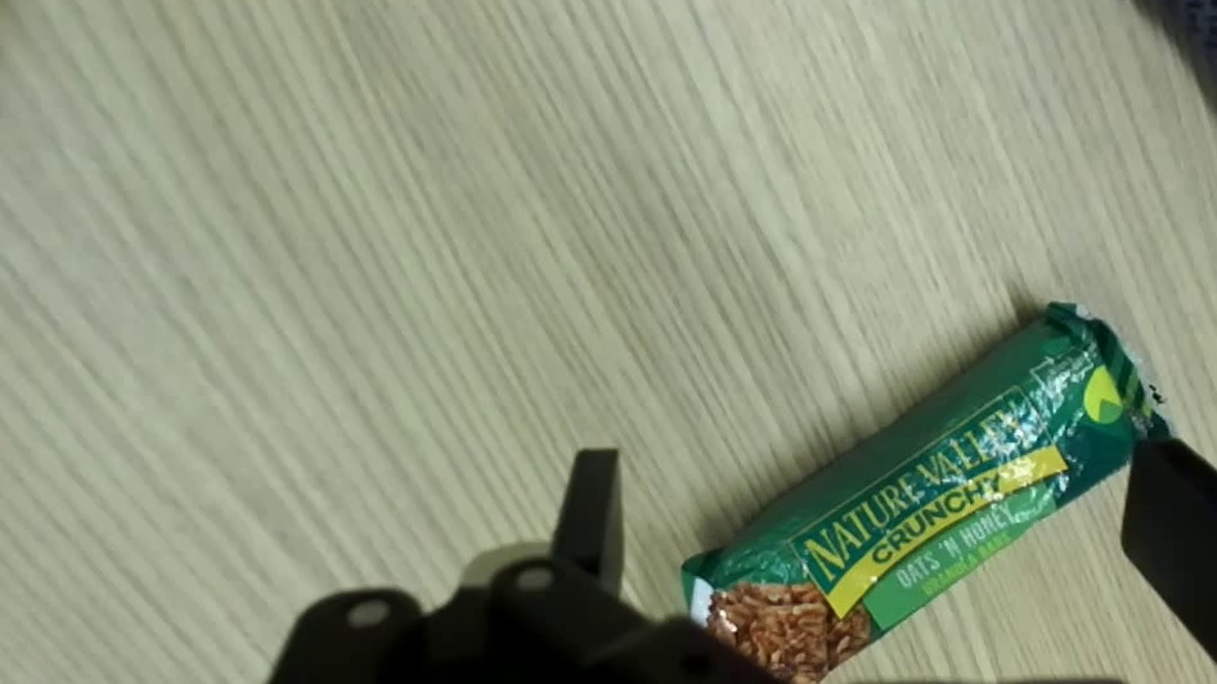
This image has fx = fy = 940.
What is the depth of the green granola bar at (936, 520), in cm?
22.8
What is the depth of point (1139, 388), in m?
0.23
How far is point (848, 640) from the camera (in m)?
0.23
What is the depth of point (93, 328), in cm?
20.0
